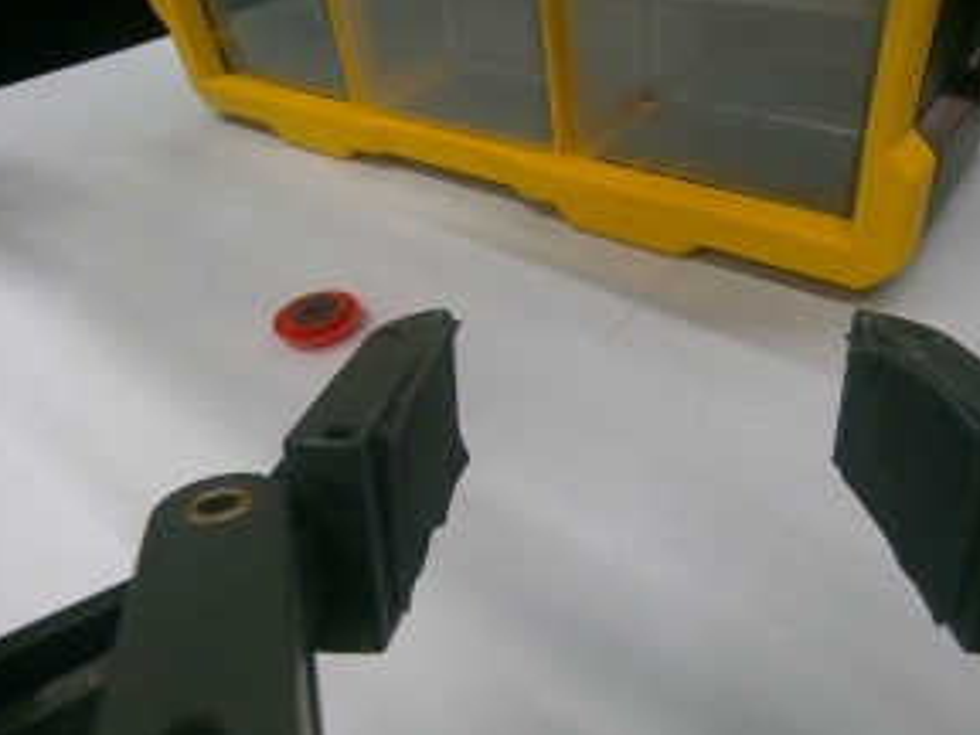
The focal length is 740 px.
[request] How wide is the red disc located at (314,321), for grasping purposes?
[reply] about 0.030 m
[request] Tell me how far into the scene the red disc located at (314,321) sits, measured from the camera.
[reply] about 0.251 m
